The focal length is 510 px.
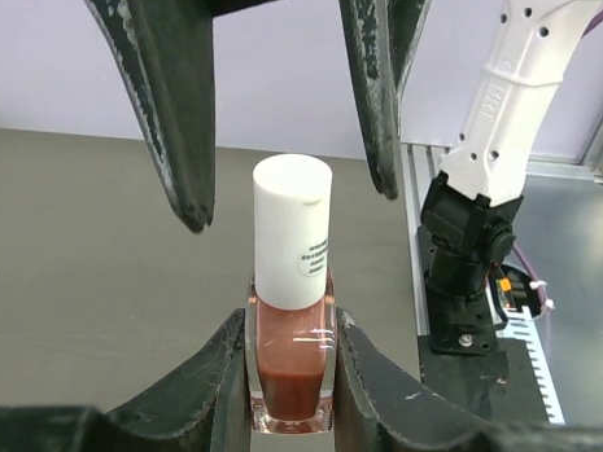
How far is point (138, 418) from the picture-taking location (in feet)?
0.233

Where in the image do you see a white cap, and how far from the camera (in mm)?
(295, 232), 98 mm

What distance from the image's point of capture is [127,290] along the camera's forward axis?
0.559 metres

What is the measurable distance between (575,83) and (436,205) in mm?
386

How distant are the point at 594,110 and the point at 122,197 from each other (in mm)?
686

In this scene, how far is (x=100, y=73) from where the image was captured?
781mm

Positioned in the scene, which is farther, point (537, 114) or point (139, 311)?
point (139, 311)

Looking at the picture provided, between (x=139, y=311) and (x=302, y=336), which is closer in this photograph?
(x=302, y=336)

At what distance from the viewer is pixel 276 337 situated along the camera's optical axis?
0.356ft

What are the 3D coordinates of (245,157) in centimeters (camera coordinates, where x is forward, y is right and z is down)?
(78.7, -8.6, -10.4)

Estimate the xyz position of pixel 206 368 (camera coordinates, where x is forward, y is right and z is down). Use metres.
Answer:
(0.098, -0.019, 0.028)

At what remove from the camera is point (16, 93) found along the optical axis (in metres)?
0.818

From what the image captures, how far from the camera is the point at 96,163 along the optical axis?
752mm

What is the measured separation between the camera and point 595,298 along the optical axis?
0.584 m

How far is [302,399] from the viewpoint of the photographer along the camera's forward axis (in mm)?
112

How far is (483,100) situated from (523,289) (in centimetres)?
25.8

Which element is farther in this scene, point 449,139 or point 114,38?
point 449,139

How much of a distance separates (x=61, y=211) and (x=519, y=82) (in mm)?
559
